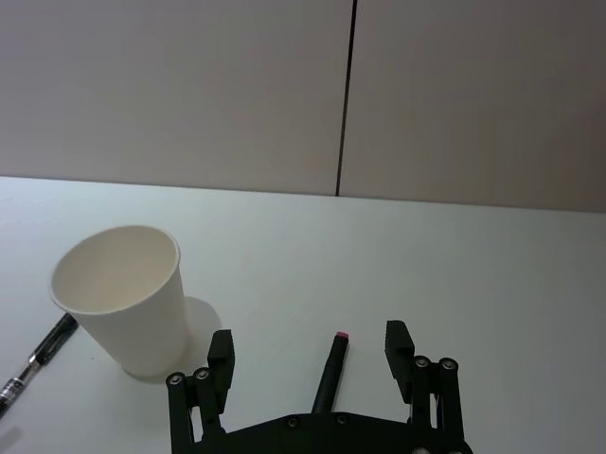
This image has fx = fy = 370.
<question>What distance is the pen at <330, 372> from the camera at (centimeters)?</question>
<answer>Approximately 34.1 cm.</answer>
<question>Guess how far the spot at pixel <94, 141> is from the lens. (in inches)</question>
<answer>Approximately 19.4 in.</answer>
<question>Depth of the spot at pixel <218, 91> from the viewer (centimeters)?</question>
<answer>Approximately 43.4 cm.</answer>
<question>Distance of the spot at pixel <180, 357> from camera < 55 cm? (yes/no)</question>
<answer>Yes.</answer>
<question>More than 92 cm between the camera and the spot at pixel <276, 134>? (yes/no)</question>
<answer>No.</answer>
